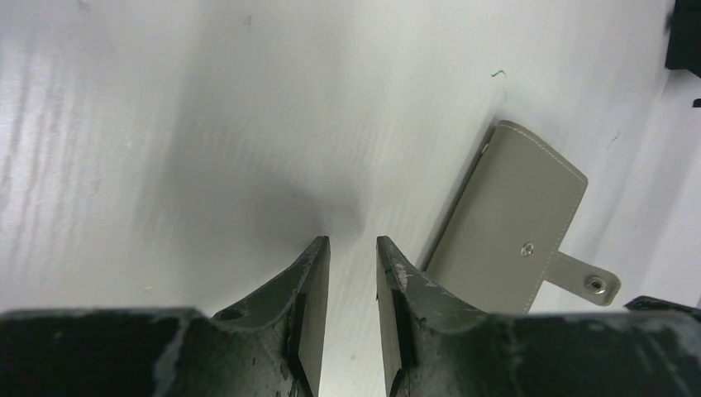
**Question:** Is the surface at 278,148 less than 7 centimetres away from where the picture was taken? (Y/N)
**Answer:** N

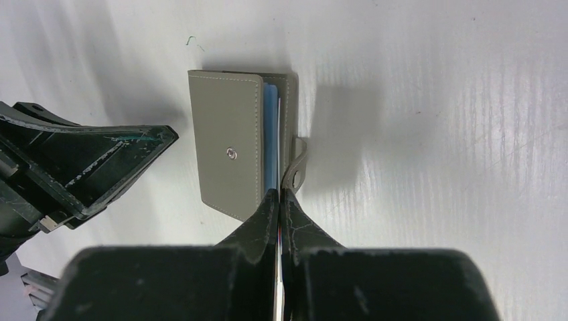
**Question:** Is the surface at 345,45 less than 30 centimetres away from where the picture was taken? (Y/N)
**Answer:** Y

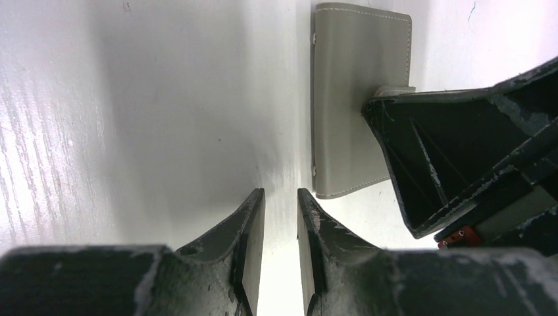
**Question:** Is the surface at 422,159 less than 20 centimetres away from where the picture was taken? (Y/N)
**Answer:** Y

